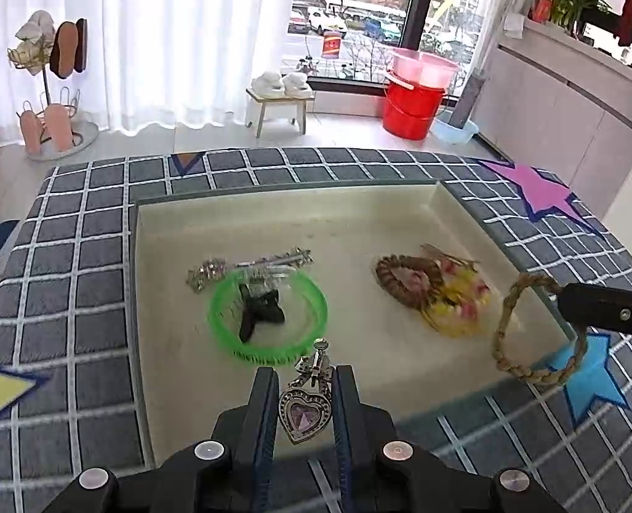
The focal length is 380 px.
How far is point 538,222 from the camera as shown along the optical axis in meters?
0.421

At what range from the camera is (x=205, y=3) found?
1.332 m

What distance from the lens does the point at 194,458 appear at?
0.225ft

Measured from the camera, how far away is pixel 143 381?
0.170 meters

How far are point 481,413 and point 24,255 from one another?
366 mm

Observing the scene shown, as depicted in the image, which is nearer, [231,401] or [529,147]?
[231,401]

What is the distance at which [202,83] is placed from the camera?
1.600m

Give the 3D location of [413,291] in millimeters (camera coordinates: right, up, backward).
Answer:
(72, -25, -273)

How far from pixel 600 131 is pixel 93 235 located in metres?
1.835

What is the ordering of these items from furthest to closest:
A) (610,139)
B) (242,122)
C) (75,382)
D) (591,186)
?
1. (242,122)
2. (591,186)
3. (610,139)
4. (75,382)

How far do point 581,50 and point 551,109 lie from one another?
1.194 feet

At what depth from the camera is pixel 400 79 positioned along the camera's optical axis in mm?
1759

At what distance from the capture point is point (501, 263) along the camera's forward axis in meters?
0.305

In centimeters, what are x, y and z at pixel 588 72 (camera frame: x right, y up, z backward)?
(125.2, 86.9, -126.0)

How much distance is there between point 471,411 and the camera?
21.7cm

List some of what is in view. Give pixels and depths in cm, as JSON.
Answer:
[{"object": "purple stone", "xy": [303, 410], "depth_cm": 12.2}, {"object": "cream tray", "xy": [350, 222], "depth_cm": 34.0}]

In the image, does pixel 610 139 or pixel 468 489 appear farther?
pixel 610 139

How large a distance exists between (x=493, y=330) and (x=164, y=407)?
241 mm
